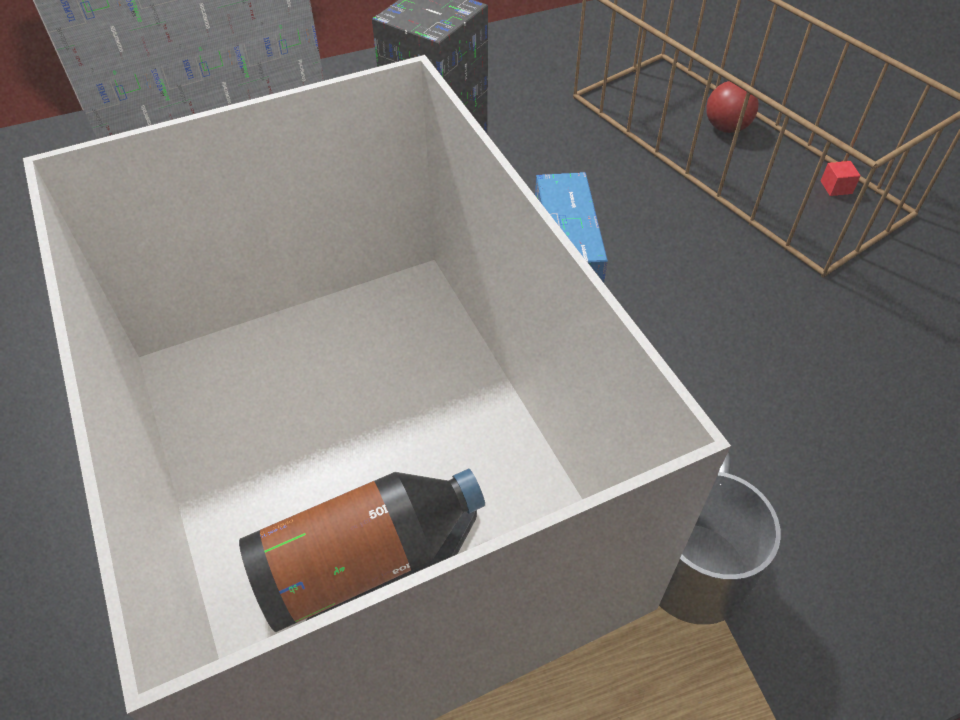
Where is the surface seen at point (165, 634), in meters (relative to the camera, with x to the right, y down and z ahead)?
(-0.165, 0.144, 0.422)

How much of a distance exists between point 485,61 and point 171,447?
1.467 feet

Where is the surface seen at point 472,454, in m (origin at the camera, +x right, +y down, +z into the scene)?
(-0.006, 0.077, 0.657)

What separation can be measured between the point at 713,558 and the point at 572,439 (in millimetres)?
137

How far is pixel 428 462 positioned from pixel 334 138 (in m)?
0.272

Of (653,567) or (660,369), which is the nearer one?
(660,369)

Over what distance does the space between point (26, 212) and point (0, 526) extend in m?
0.380

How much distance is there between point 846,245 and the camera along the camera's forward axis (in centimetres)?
81.4

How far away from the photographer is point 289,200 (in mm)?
669

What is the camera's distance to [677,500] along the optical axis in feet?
1.413

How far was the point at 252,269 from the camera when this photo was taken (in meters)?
0.705

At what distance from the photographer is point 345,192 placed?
0.688 meters

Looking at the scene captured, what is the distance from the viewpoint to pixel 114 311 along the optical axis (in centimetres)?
67.3

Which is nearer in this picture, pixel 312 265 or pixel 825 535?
pixel 825 535

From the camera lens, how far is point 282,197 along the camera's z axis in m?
0.663

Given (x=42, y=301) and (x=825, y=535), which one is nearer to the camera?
(x=825, y=535)

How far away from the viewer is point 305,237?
0.705 metres

